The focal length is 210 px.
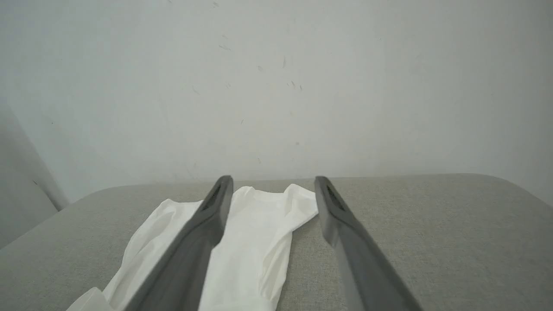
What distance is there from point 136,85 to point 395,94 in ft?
2.34

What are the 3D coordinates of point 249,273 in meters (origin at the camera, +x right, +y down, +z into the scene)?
(-0.032, 0.147, 0.261)

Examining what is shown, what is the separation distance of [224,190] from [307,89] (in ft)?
1.61

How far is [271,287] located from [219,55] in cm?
52.8

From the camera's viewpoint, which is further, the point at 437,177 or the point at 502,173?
the point at 502,173

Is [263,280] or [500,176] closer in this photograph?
[263,280]

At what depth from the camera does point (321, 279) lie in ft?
0.80

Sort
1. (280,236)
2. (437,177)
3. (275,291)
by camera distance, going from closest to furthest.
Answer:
(275,291)
(280,236)
(437,177)

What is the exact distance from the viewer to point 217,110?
24.12 inches

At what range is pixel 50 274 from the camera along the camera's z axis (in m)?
0.31

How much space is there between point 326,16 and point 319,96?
17.4cm

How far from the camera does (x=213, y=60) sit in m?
0.55

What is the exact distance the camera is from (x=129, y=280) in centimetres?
27.7

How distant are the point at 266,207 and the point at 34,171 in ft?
3.92

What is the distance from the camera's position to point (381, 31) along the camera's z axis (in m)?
0.46

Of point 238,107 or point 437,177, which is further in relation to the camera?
point 238,107

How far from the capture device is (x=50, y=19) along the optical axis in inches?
23.08

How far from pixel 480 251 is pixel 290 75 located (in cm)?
47.6

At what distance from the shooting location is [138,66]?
60.2cm

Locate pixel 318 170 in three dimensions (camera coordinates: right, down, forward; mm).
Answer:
(129, 47, 630)

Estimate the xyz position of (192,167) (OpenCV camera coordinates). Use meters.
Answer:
(-0.279, 0.045, 0.721)

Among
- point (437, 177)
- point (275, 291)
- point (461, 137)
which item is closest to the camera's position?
point (275, 291)

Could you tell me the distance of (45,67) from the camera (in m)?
0.66
